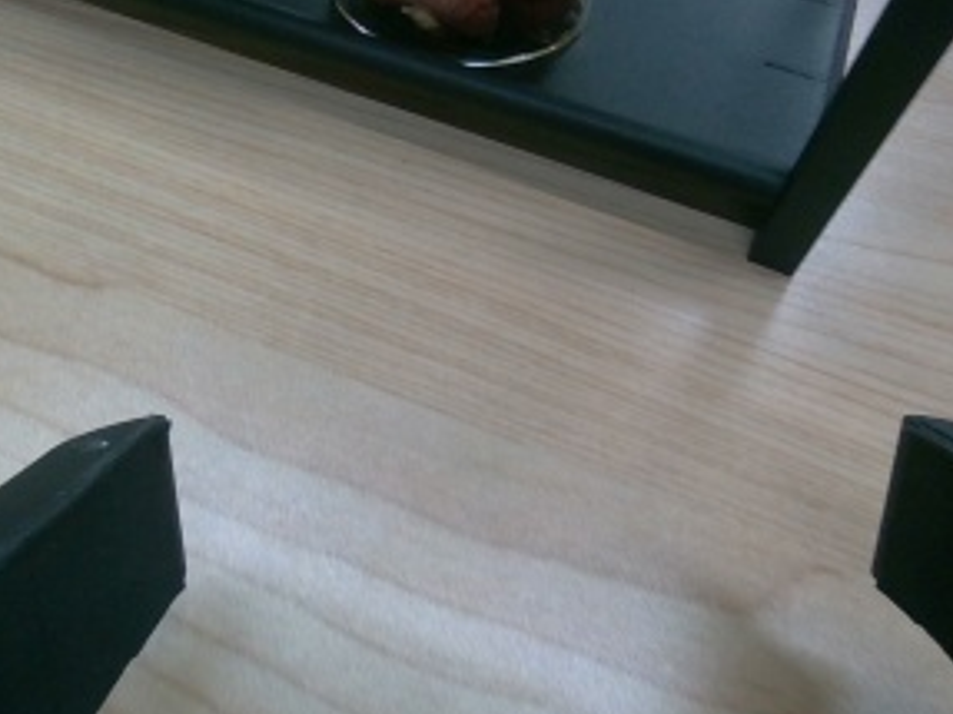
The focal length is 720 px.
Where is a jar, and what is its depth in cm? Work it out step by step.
Location: (489, 31)
Endpoints: (356, 29), (582, 29)
Span in pixels = 582 - 356 = 226 px
Actual span ≈ 5.4 cm
Distance from the camera = focal length * actual span / span in pixels = 720 * 5.4 / 226 = 17.2 cm
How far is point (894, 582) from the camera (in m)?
0.090
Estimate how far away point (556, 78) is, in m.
0.164
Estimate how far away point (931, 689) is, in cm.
10.6
